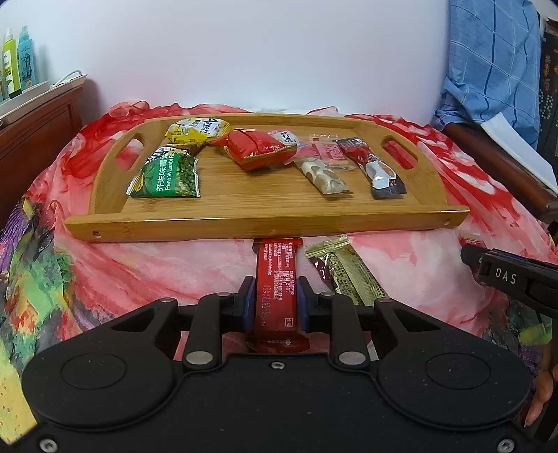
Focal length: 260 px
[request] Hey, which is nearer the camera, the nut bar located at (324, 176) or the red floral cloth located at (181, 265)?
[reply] the red floral cloth
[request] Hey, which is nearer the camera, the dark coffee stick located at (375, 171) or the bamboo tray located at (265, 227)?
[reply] the bamboo tray
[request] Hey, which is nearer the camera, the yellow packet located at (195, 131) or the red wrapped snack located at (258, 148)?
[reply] the red wrapped snack
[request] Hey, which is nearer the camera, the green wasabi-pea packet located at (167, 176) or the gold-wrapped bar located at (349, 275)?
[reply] the gold-wrapped bar
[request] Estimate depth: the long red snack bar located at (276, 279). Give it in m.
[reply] 0.153 m
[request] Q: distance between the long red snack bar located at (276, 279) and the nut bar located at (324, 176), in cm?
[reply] 12.6 cm
